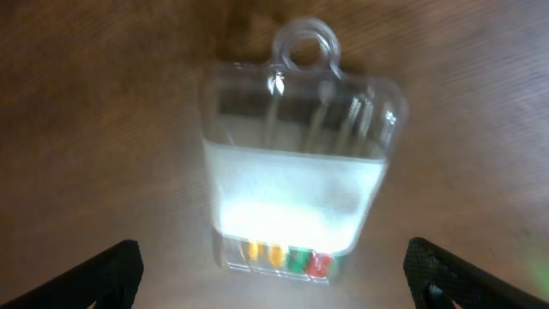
displacement to the container near 302,124, fingertip origin, gripper axes
A rough figure will do.

1 cm right, 3 cm up and 5 cm forward

